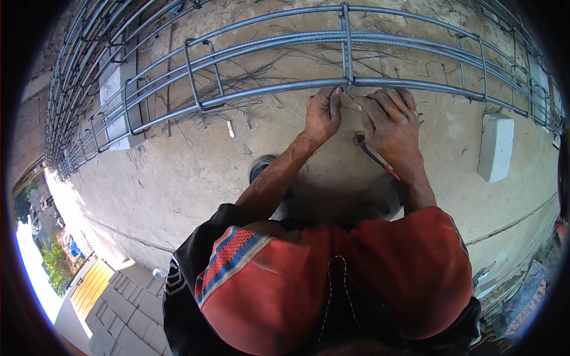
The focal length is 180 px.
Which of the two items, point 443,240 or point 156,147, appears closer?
point 443,240

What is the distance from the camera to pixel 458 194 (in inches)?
15.86

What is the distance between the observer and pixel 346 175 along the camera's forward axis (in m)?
0.447

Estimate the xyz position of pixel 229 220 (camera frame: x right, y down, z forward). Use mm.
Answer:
(-107, 75, 294)

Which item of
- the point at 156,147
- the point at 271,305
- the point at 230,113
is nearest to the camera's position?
the point at 271,305

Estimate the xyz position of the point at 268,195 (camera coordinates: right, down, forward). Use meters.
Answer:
(-0.041, 0.034, 0.326)

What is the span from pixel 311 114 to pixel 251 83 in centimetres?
17.1

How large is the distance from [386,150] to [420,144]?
24.8 cm

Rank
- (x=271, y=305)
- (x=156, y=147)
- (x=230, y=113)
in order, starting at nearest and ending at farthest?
(x=271, y=305), (x=230, y=113), (x=156, y=147)

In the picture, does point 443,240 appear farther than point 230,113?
No

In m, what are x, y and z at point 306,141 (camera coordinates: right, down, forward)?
(0.025, -0.062, 0.319)

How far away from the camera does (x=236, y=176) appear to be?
48.6 centimetres

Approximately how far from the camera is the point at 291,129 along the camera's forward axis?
410 millimetres

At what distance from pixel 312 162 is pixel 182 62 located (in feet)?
1.428

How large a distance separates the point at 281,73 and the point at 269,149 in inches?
7.18

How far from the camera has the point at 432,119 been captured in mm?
337

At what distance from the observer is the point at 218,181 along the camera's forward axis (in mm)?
503

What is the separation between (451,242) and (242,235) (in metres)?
0.165

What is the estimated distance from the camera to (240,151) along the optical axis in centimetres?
44.9

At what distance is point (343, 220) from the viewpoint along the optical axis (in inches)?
16.55

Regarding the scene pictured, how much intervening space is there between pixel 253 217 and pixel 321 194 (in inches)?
7.88

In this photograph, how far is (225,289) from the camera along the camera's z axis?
9.5cm
